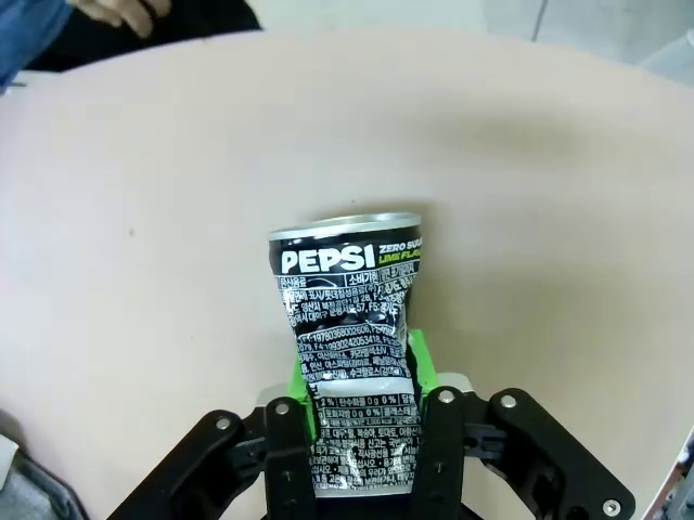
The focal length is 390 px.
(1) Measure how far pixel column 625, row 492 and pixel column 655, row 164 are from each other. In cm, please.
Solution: 12.9 centimeters
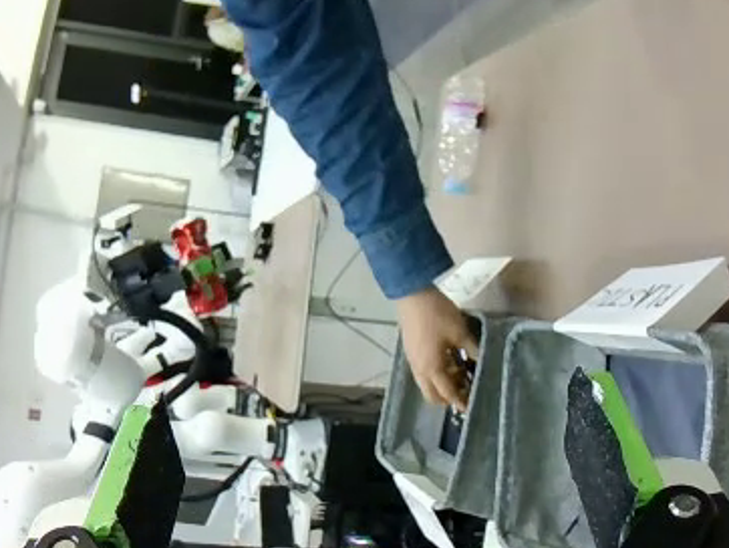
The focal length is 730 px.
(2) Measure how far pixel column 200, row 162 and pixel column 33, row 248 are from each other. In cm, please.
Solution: 156.2 centimeters
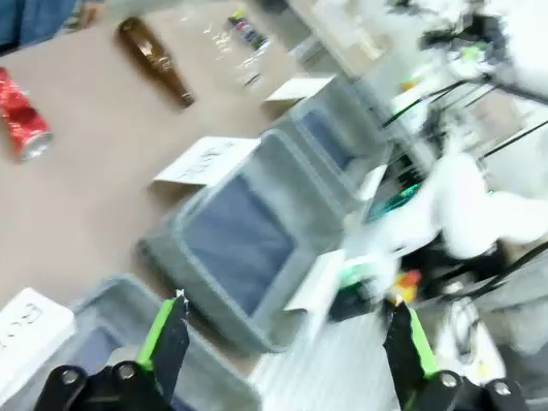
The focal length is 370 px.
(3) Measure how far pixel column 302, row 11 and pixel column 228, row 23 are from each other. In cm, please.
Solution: 101.4 centimeters
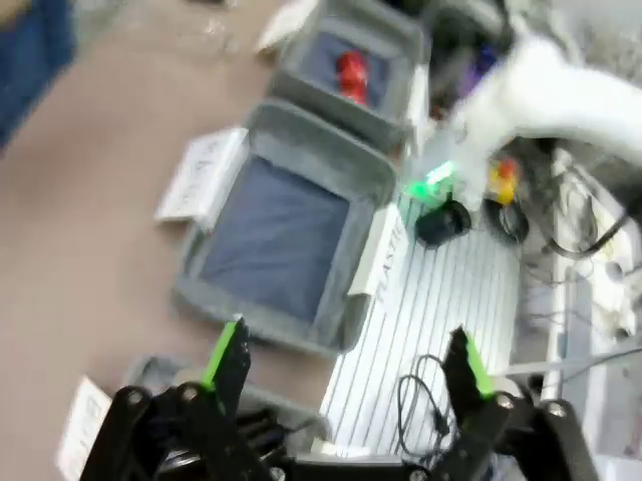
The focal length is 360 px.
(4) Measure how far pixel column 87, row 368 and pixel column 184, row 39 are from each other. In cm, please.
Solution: 55.4 centimeters
